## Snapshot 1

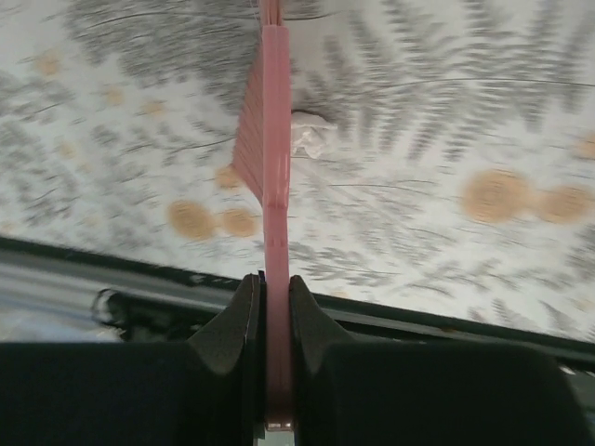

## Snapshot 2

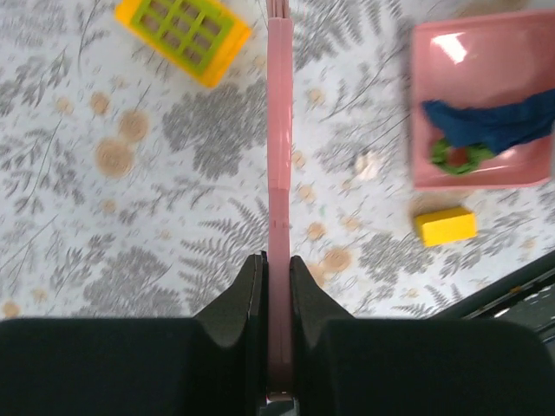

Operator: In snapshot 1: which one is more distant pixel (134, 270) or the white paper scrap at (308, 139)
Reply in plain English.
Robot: Pixel (134, 270) is the farther one.
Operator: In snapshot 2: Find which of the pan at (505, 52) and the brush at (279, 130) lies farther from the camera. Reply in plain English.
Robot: The pan.
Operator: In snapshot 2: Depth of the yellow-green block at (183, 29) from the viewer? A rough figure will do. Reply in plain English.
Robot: Approximately 32 cm.
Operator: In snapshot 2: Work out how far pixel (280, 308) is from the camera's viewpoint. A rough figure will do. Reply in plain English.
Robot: 11 cm, roughly.
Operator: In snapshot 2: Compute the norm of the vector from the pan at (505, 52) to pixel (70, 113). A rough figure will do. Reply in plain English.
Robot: The distance is about 42 cm.
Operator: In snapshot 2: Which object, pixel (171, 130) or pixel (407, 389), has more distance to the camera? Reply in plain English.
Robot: I think pixel (171, 130).
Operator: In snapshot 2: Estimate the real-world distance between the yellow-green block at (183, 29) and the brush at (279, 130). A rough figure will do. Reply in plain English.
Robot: Around 23 cm.
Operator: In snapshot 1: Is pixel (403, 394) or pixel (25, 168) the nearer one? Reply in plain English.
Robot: Pixel (403, 394), I think.
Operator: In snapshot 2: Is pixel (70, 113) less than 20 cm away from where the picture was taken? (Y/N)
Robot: N
